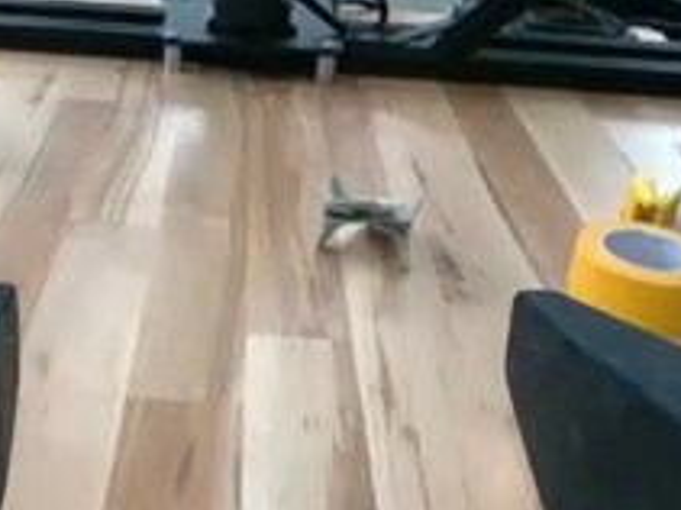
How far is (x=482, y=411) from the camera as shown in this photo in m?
0.409

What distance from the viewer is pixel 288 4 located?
0.747 meters

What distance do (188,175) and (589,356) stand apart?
0.484 m

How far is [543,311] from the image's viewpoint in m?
0.108

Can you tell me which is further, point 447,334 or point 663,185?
point 663,185

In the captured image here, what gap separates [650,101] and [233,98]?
29.4cm

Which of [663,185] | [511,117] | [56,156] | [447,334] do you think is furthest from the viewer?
[511,117]

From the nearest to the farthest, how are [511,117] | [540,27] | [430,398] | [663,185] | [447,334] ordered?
[430,398], [447,334], [663,185], [511,117], [540,27]

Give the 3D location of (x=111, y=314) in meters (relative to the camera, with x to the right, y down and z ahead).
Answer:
(-0.097, 0.025, 0.434)

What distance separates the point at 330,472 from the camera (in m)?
0.366

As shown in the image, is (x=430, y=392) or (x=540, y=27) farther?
(x=540, y=27)

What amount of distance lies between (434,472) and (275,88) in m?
0.393

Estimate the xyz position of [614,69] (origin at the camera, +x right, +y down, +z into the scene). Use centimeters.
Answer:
(19.3, -13.4, 77.5)

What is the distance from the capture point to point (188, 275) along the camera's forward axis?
1.551ft

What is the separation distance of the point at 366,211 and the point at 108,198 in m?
0.133

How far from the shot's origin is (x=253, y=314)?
1.473 ft

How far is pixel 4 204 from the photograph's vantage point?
1.680 ft

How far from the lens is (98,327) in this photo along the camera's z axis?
0.425 m

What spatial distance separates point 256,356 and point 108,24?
417 mm

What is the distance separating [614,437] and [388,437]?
30.0 centimetres

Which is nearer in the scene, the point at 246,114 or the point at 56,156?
the point at 56,156

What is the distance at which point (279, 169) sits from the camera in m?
0.589

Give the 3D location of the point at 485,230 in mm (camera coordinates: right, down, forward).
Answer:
(72, -13, 551)
